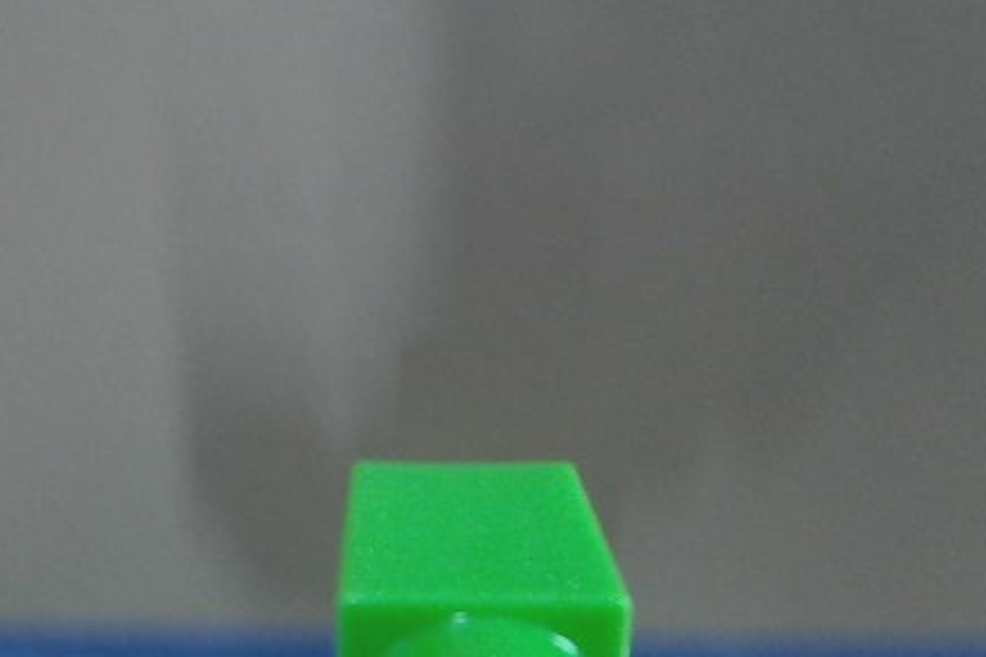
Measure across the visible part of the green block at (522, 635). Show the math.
True size ≈ 3.7 cm
Edge pixels: (337, 635), (630, 635)
Size in the image = 630 - 337 = 293 px
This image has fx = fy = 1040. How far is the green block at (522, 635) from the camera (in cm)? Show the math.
Distance from the camera = focal length · true size / size in the image = 1040 · 3.7 / 293 = 13.1 cm
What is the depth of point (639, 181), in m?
0.190
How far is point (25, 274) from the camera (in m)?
0.203
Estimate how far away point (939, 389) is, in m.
0.193
